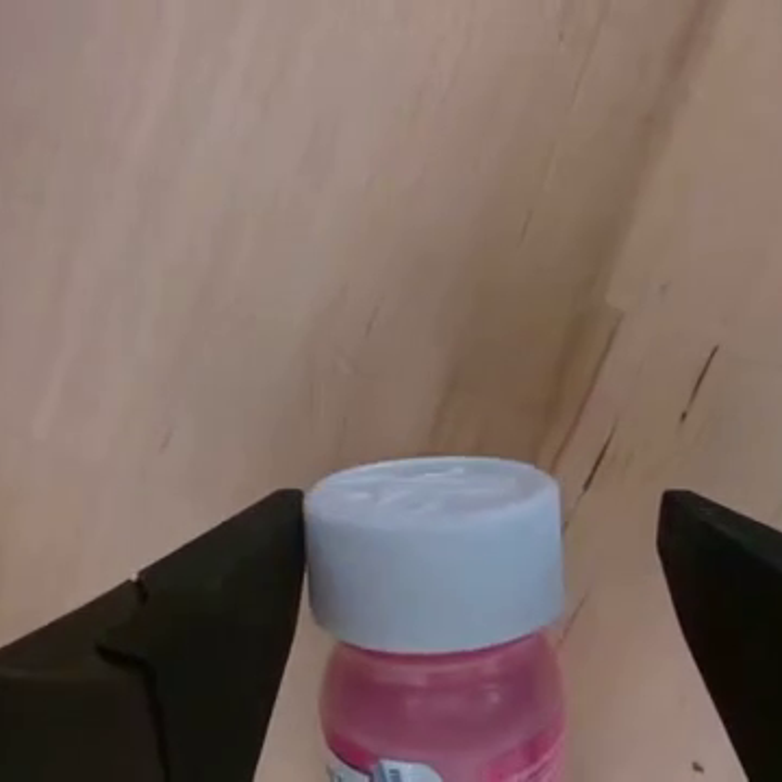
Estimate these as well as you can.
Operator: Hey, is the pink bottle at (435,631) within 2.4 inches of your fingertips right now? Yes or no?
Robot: Yes
